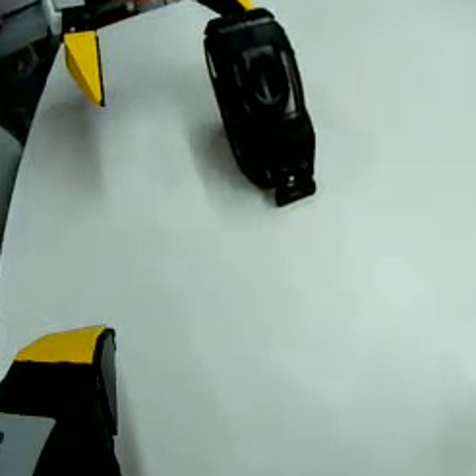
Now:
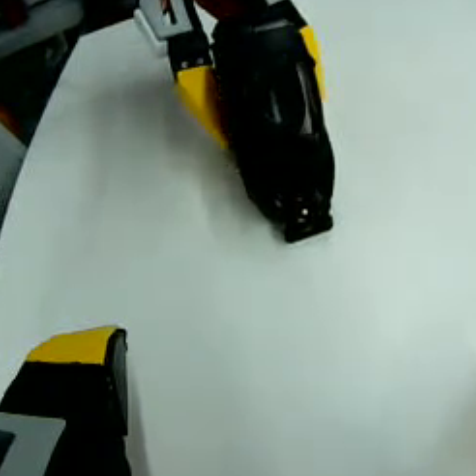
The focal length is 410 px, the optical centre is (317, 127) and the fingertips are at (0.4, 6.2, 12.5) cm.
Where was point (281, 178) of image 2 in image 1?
[270, 152]
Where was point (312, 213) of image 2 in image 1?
[298, 180]
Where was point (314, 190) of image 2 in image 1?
[300, 159]
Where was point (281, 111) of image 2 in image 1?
[271, 92]
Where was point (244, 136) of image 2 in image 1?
[238, 115]
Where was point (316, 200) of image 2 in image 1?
[302, 167]
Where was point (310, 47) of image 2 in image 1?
[288, 39]
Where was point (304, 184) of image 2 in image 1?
[291, 156]
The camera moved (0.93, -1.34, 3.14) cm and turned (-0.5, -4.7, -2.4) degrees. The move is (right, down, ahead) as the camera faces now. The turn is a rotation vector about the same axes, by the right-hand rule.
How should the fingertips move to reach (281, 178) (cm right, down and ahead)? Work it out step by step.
In image 1: (270, 152)
Lens distortion: small
Without the rotation = (270, 152) rotated by (0.5, 4.7, 2.4) degrees = (303, 147)
Disparity in y = 147 - 178 = -31 px
Pixels from centre = 147 - 127 = 20 px
Depth = (focal length × move down - pixels from centre × move ahead) / disparity = (410 × (-1.34) - 20 × 3.14) / (-31) = (-549.4 - 62.8) / (-31) = -612.2 / (-31) = 19.7 cm
Right of the camera = (x - centre x) × depth / focal length = (281 - 317) × 19.7 / 410 = -1.7 cm
Down from the camera = (y - centre y) × depth / focal length = (178 - 127) × 19.7 / 410 = 2.5 cm
From the fingertips = (right, down, depth) - fingertips = (-1.7, 2.5, 19.7) - (0.4, 6.2, 12.5) = (-2.1, -3.7, 7.2) cm
Between the fingers? no
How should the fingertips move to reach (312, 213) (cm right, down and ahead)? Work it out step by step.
In image 1: (298, 180)
Lens distortion: small
Without the rotation = (298, 180) rotated by (0.5, 4.7, 2.4) degrees = (330, 176)
Disparity in y = 176 - 213 = -37 px
Pixels from centre = 176 - 127 = 49 px
Depth = (focal length × move down - pixels from centre × move ahead) / disparity = (410 × (-1.34) - 49 × 3.14) / (-37) = (-549.4 - 153.86) / (-37) = -703.26 / (-37) = 19.0 cm
Right of the camera = (x - centre x) × depth / focal length = (312 - 317) × 19.0 / 410 = -0.2 cm
Down from the camera = (y - centre y) × depth / focal length = (213 - 127) × 19.0 / 410 = 4.0 cm
From the fingertips = (right, down, depth) - fingertips = (-0.2, 4.0, 19.0) - (0.4, 6.2, 12.5) = (-0.6, -2.2, 6.5) cm
Between the fingers? no
